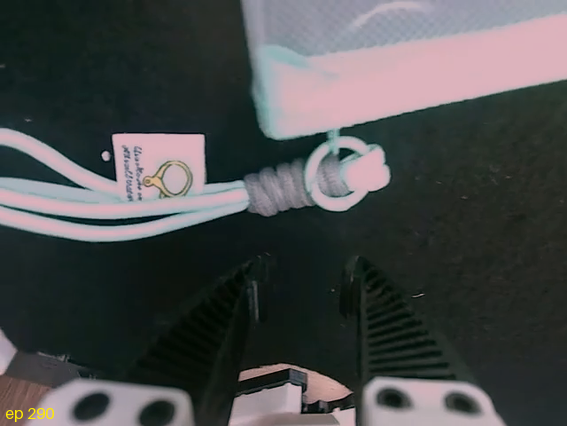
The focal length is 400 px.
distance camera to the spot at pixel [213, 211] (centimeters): 15
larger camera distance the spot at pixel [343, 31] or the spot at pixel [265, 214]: spot at pixel [265, 214]
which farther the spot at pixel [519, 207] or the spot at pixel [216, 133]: spot at pixel [519, 207]
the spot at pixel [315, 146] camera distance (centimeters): 14
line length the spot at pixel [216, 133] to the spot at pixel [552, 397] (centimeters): 27
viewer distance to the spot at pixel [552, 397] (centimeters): 26
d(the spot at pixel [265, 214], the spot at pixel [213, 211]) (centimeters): 2
